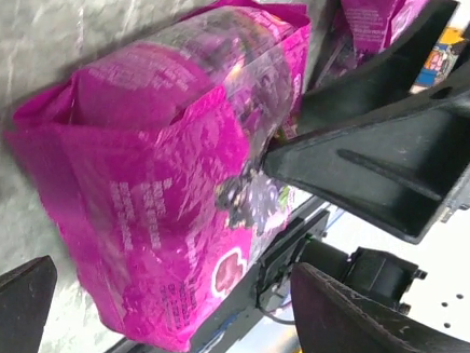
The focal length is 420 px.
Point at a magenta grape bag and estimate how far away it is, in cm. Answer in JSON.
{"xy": [139, 151], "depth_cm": 13.7}
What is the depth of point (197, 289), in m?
0.182
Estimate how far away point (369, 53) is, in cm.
34.1
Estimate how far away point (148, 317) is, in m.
0.187
